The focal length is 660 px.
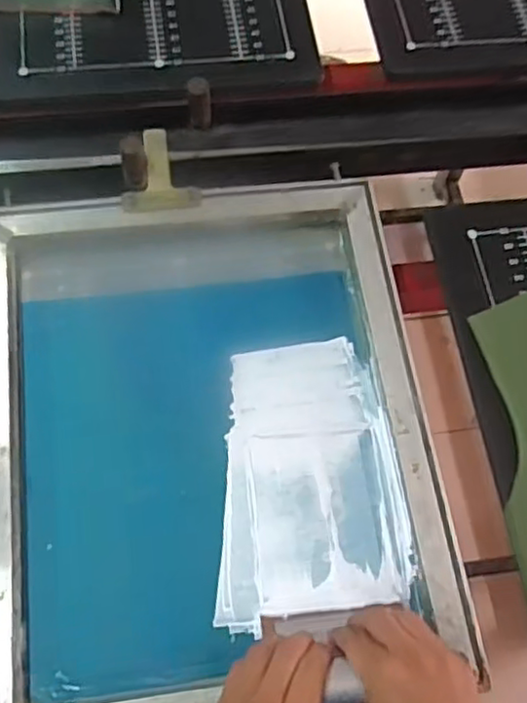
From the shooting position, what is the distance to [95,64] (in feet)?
2.64

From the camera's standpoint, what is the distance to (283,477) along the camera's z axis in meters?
0.60

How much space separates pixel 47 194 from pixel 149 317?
21.4 centimetres

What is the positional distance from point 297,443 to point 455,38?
1.846 ft

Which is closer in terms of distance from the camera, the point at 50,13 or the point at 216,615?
the point at 216,615

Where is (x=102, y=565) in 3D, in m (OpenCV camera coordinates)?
(-0.145, 0.193, 0.570)

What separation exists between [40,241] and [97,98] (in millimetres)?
214

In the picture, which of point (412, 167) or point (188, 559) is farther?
point (412, 167)

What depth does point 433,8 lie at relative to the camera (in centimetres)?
87.5

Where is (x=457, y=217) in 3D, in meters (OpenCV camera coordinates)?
(0.209, -0.141, 0.733)

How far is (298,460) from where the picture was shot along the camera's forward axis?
61.2 centimetres

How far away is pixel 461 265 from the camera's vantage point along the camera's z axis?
2.355ft

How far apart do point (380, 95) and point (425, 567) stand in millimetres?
538

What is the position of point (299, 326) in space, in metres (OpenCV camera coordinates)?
(0.036, -0.023, 0.677)

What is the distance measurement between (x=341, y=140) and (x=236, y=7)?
23.8 cm

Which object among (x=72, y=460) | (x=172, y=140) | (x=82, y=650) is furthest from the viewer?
(x=172, y=140)

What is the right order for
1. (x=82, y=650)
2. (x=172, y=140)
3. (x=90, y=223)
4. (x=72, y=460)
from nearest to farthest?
1. (x=82, y=650)
2. (x=72, y=460)
3. (x=90, y=223)
4. (x=172, y=140)

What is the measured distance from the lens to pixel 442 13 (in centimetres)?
86.7

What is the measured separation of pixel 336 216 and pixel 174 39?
0.32 metres

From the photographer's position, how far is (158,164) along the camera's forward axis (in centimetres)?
70.8

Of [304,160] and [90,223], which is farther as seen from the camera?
[304,160]

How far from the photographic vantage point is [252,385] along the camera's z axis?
642 millimetres

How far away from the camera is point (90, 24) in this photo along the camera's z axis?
827 mm
